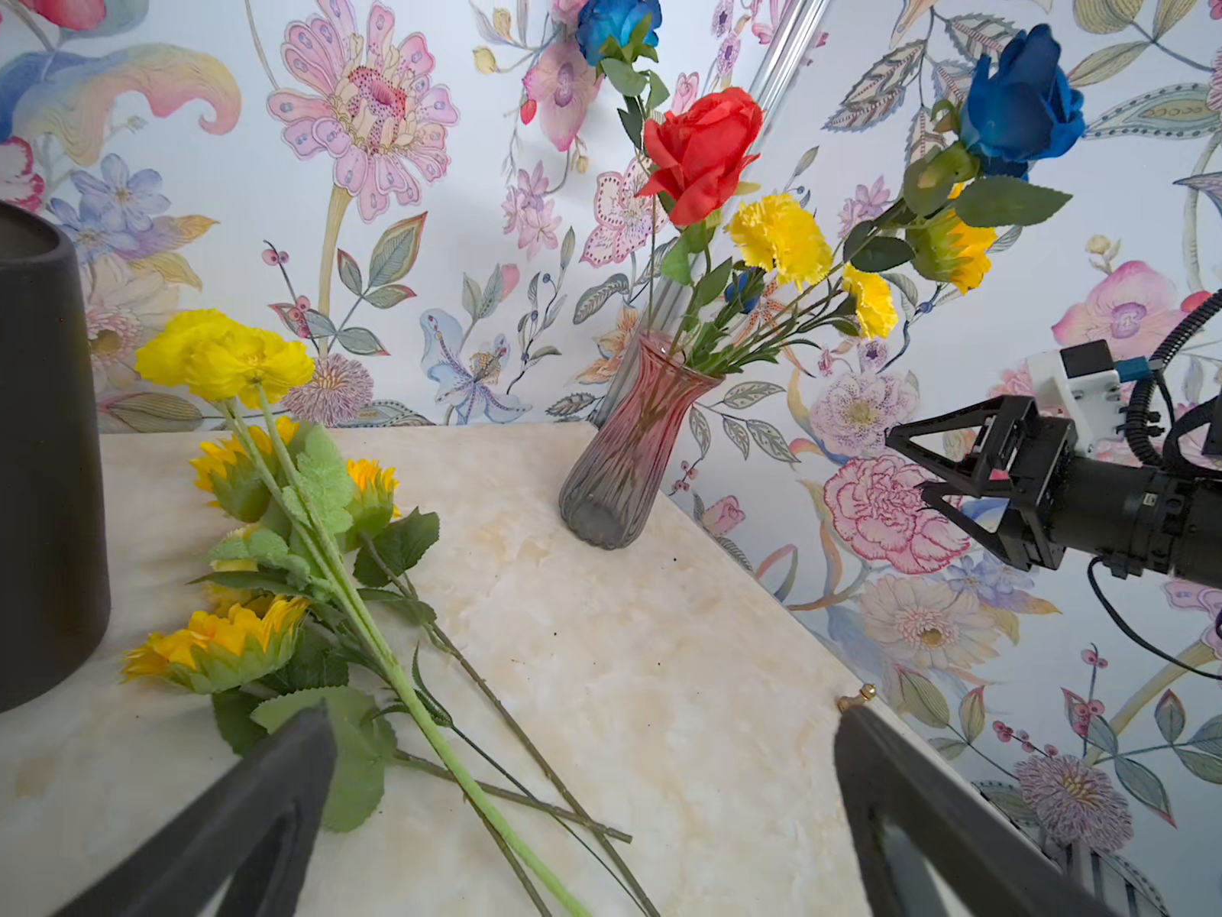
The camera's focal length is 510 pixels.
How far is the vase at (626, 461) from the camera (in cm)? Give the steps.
Physical size ≈ 20.5 cm
Opposite edges: (585, 540), (678, 362)
Size in pixels = √((678 − 585)² + (540 − 362)²) = 201 px
Depth = focal length × physical size ÷ size in pixels = 510 × 20.5 ÷ 201 = 52.0 cm
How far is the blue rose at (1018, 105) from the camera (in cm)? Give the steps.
Physical size ≈ 5.1 cm
Opposite edges: (996, 68), (1048, 157)
Size in pixels = √((1048 − 996)² + (157 − 68)²) = 103 px
Depth = focal length × physical size ÷ size in pixels = 510 × 5.1 ÷ 103 = 25.3 cm
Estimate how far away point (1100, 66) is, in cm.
49.9
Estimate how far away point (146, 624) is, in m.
0.31
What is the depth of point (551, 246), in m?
0.63
